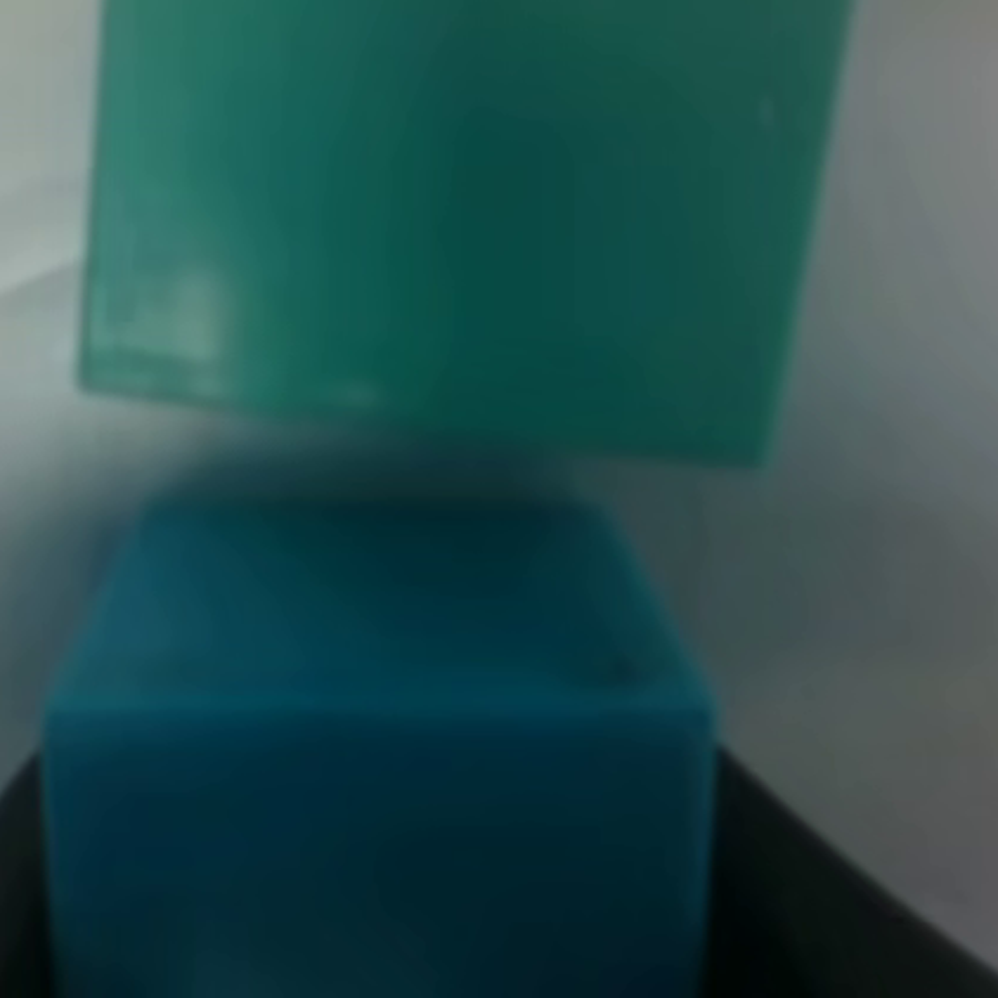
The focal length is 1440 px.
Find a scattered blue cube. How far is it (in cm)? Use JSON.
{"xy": [372, 741], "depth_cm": 9.8}
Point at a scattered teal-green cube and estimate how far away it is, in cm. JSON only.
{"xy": [467, 147], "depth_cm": 9.5}
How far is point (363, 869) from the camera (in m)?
0.10
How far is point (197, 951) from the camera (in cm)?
10.1
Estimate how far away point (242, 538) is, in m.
0.12
